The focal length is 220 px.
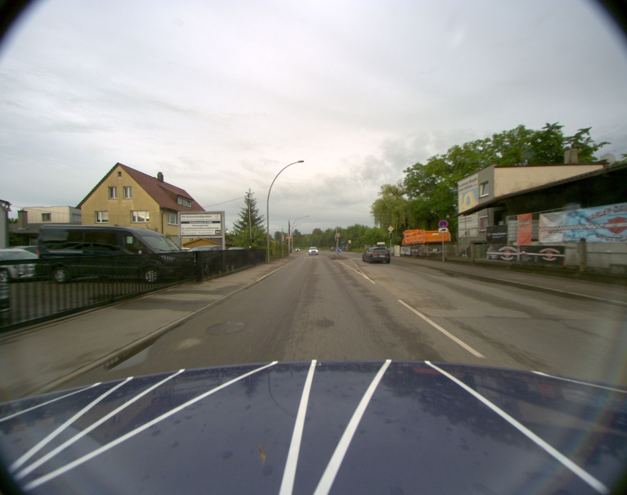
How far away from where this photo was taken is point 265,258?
2111cm

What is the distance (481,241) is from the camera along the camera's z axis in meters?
20.8

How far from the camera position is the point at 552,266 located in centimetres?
921

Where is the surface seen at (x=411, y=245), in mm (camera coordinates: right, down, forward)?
(11985, -582, 27203)

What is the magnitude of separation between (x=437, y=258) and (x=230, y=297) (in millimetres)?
20510

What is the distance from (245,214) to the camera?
2886cm

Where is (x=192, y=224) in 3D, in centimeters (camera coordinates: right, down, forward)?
(-732, -152, 1315)

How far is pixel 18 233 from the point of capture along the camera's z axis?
23770 millimetres

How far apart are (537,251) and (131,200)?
34678 mm

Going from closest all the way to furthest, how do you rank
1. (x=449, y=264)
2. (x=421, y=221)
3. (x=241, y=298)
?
(x=241, y=298) → (x=449, y=264) → (x=421, y=221)

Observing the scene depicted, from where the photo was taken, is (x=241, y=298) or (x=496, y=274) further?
(x=496, y=274)

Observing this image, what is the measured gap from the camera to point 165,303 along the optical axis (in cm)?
666

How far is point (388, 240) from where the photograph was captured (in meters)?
57.8

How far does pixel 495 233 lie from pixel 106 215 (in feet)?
128

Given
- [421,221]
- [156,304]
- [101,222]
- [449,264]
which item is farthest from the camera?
[421,221]

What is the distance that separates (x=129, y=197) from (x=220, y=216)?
2015 centimetres

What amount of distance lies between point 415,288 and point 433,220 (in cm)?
3678

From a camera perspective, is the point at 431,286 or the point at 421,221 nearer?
the point at 431,286

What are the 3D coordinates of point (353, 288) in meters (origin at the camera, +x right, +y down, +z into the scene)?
(1.55, 1.53, 8.77)

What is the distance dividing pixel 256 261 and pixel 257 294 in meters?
10.0

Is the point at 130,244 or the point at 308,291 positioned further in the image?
the point at 130,244

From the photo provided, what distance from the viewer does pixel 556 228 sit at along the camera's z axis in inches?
393

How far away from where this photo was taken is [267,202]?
21522 mm
